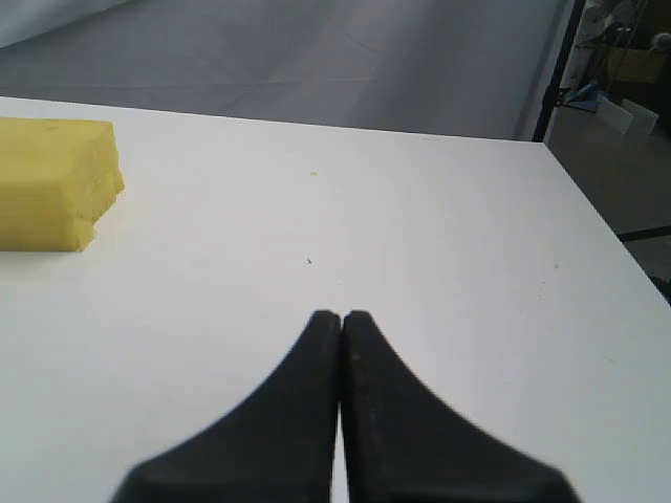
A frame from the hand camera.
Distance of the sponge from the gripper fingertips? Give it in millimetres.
about 341 millimeters
